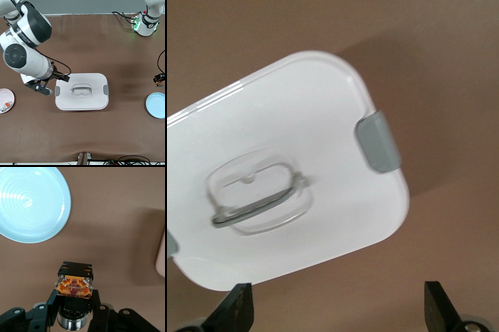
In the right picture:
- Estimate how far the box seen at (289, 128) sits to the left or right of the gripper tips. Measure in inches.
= left: 2.5
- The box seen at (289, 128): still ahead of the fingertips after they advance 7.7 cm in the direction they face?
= Yes.
